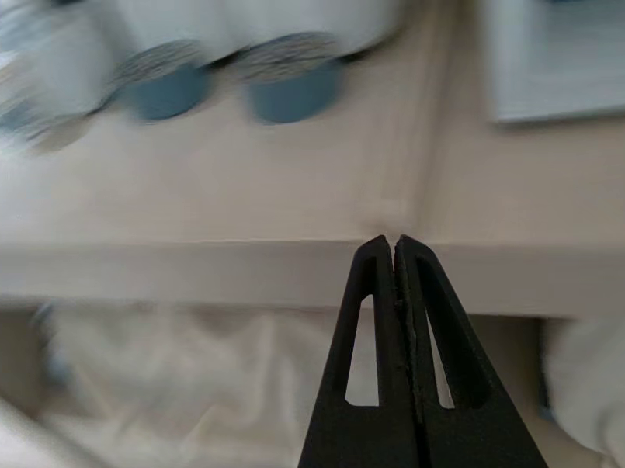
the blue container at [164, 80] grasp width (cm) ... 10.8
the blue container at [164, 80] camera range (cm) ... 61.1
